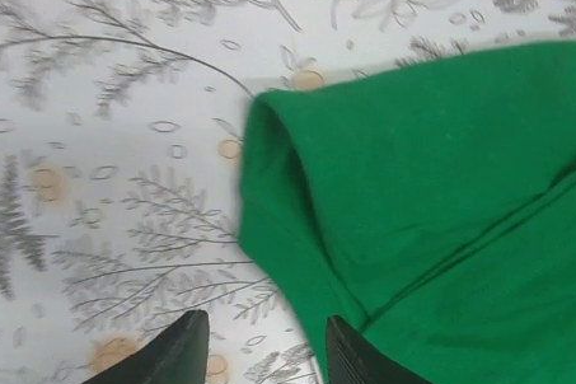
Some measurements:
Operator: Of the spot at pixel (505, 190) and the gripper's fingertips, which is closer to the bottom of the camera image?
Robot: the gripper's fingertips
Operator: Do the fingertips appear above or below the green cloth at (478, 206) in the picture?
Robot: below
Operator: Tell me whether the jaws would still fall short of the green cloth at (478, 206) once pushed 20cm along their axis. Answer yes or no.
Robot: no
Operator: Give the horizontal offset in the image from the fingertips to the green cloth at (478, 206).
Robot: right: 90mm
